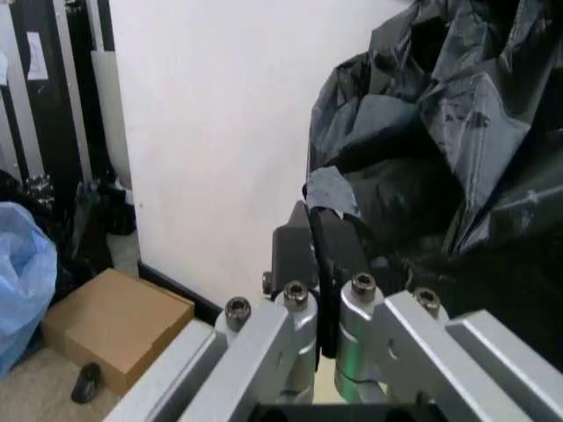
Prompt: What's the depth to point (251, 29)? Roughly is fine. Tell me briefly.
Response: 49 cm or so.

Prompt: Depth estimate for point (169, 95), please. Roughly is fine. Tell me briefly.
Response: 63 cm.

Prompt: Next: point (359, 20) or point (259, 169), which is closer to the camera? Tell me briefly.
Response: Pretty sure it's point (359, 20).

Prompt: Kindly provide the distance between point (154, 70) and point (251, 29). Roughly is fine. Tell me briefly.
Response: 28 cm or so.

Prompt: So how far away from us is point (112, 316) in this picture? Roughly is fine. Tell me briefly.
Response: That's 66 cm.

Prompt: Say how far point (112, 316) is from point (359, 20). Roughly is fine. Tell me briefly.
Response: It comes to 68 cm.

